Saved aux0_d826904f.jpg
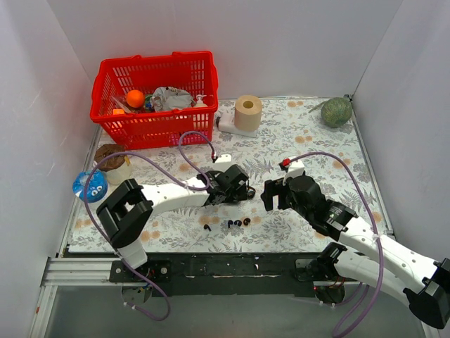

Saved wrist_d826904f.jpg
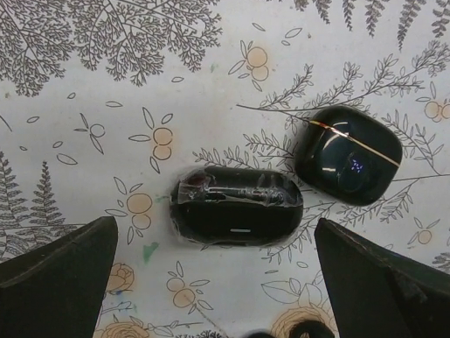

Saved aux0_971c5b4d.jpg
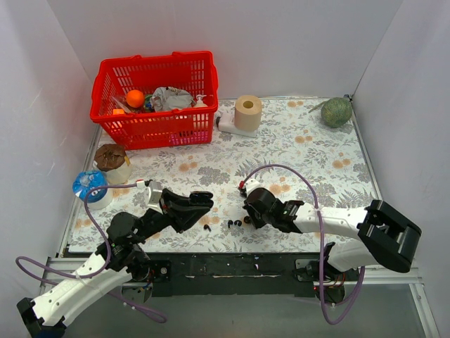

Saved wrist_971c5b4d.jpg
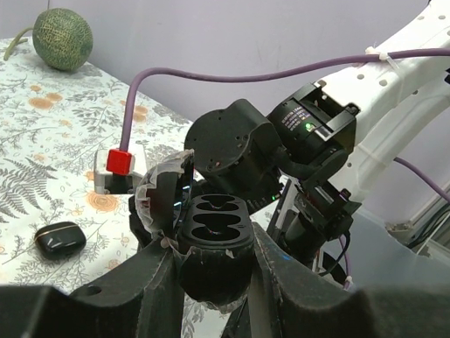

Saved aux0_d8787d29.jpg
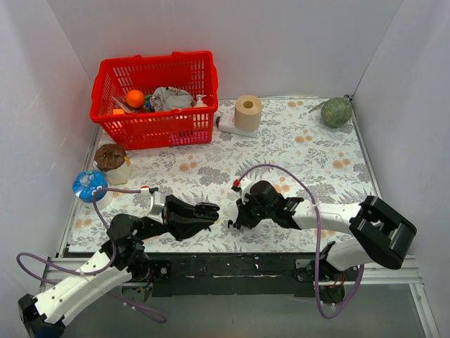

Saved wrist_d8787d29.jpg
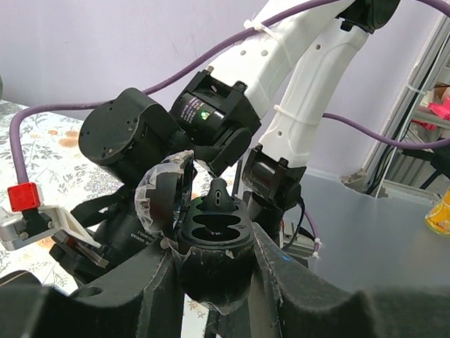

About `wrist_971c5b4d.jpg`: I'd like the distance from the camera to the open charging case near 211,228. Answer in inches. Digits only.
4.7
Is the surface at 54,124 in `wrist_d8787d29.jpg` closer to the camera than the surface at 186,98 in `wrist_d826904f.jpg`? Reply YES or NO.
NO
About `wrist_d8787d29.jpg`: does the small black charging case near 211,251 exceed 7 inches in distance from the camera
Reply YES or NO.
NO
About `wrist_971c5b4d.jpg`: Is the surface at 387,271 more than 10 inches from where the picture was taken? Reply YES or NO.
YES
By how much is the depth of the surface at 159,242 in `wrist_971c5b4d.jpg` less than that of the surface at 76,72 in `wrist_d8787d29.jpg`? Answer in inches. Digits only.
26.7
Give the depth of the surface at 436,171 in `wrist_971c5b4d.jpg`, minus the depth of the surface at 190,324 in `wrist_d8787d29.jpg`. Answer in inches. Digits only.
12.9
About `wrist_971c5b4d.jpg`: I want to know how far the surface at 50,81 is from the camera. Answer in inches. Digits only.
27.5
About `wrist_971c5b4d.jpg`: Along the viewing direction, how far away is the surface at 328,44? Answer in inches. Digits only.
27.6
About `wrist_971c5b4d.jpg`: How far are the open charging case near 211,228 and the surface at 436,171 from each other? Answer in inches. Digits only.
29.8
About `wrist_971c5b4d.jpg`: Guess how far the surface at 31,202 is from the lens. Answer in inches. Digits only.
17.3
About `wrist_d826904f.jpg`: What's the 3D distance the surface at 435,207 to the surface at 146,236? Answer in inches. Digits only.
6.8
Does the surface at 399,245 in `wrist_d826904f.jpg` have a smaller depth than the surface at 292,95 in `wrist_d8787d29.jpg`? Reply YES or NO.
YES
